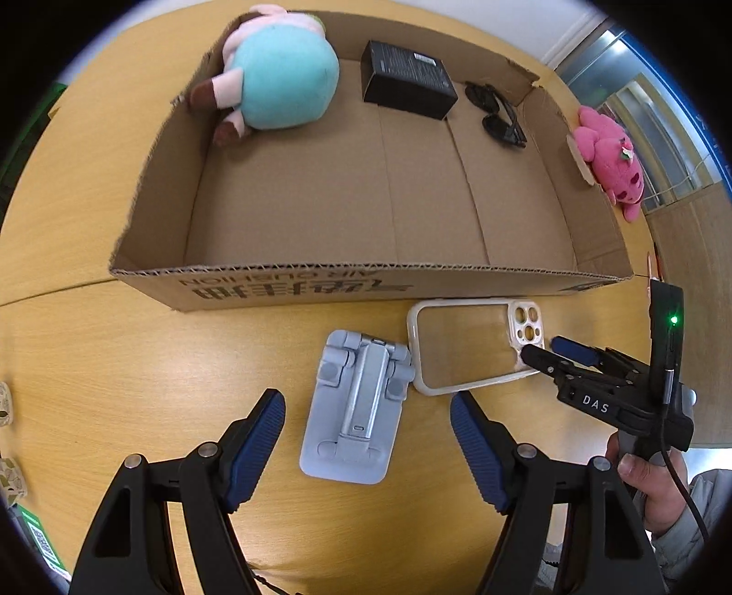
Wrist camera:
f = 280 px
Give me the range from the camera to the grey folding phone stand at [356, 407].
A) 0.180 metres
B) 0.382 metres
A)
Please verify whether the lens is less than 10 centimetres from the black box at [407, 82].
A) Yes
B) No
B)
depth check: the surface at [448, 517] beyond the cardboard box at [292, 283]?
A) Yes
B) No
A)
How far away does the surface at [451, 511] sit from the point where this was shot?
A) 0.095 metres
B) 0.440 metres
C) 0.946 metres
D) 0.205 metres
D)
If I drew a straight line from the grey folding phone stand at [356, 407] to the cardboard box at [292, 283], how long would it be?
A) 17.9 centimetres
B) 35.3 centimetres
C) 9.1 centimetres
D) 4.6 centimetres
C)
